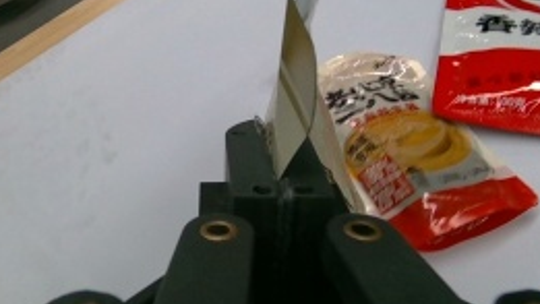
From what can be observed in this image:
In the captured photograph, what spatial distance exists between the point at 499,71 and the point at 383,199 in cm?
12.2

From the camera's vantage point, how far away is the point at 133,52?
408 millimetres

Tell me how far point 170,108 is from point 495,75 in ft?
0.755

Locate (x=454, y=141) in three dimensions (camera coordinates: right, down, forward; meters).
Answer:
(0.110, -0.007, 0.285)

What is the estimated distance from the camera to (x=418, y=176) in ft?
0.860

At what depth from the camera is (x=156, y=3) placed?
1.487ft

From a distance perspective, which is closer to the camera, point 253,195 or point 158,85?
point 253,195

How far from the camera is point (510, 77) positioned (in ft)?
0.988

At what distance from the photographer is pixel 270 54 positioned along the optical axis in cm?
37.6

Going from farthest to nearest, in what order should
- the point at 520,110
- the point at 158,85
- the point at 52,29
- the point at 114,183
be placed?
1. the point at 52,29
2. the point at 158,85
3. the point at 114,183
4. the point at 520,110

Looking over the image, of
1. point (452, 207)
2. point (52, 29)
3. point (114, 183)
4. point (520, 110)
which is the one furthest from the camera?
point (52, 29)

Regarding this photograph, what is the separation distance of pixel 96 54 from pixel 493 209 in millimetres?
351

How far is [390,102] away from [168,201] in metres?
0.162

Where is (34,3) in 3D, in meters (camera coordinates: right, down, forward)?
(-0.949, -0.600, 1.681)

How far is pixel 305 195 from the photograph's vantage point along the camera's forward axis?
3.33 inches

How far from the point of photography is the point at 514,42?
0.323 metres

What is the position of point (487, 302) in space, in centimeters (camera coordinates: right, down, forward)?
(10.6, 7.5, 23.9)

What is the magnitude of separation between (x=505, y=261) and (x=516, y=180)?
4.5cm

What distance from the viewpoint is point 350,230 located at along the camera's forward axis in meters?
0.077

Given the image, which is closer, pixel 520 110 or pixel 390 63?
pixel 520 110

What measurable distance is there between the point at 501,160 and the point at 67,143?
30.8cm

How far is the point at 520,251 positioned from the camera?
0.252m

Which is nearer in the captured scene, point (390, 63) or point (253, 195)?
point (253, 195)
